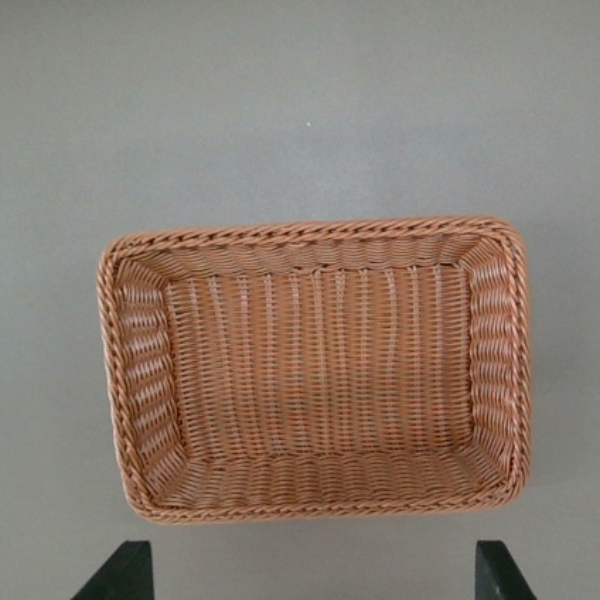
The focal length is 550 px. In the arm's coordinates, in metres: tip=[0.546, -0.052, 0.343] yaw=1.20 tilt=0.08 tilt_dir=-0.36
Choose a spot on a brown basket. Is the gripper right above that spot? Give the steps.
Brown basket: pixel (306, 368)
Where the gripper would land: (338, 353)
Error right in the picture ≈ -0.029 m
Error up in the picture ≈ -0.013 m
Picture right, in the arm's axes = (cos(yaw), sin(yaw)) = (cos(1.20), sin(1.20)) = (0.362, 0.932)
Picture up, in the arm's axes = (-sin(yaw), cos(yaw)) = (-0.932, 0.362)
Move = error right * picture right + error up * picture up = -0.029 * (0.362, 0.932) + (-0.013) * (-0.932, 0.362) = (0.002, -0.032) m
New position = tip + move = (0.546, -0.052) + (0.002, -0.032) = (0.548, -0.084) m
Distance to move = sqrt(0.002^2 + (-0.032)^2) = 0.032 m
Lined up (within 0.02 m)? 0.032 >= 0.02, so no
